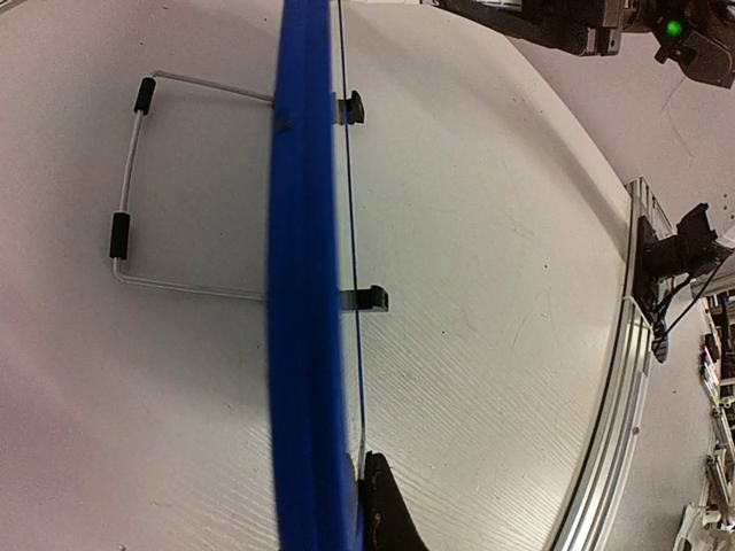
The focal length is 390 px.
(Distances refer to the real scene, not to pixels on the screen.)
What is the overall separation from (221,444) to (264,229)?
0.450 ft

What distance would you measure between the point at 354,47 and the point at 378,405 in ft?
1.066

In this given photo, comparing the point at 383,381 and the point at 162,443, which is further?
the point at 383,381

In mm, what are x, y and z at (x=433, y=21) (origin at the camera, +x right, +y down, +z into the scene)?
(100, -325, 438)

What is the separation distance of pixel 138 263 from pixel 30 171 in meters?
0.100

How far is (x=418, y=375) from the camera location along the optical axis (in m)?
0.272

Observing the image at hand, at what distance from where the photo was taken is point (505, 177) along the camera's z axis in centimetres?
39.6

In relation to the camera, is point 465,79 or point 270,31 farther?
point 465,79

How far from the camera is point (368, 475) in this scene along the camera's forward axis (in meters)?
0.079

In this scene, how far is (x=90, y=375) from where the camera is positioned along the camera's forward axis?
174 mm

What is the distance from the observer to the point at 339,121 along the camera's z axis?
305mm

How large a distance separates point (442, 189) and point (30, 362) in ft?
1.104

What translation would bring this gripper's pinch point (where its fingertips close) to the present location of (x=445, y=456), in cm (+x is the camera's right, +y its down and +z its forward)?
(6.4, 8.8, 16.9)

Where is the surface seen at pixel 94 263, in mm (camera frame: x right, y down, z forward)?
(-152, -3, 191)

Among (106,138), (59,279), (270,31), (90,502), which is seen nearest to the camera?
(90,502)

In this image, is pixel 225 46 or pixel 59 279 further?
pixel 225 46

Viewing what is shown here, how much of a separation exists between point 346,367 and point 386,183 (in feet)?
0.493

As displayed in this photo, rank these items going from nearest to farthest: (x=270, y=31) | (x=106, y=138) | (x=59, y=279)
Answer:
(x=59, y=279) → (x=106, y=138) → (x=270, y=31)

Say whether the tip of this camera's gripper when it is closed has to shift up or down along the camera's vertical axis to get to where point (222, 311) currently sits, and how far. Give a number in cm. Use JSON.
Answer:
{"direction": "up", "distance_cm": 2.6}

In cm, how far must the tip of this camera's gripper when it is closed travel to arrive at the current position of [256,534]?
15.4

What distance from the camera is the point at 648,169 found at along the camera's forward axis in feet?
1.881

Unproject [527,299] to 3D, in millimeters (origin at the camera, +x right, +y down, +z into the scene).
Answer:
(165, 30, 356)

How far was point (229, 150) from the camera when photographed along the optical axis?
0.827ft

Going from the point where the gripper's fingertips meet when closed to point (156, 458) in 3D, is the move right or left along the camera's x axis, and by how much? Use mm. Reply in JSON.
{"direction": "left", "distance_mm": 111}

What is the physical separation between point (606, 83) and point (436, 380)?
575 mm

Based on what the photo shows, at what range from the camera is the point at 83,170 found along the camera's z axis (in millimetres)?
199

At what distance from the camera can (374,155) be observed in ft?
1.028
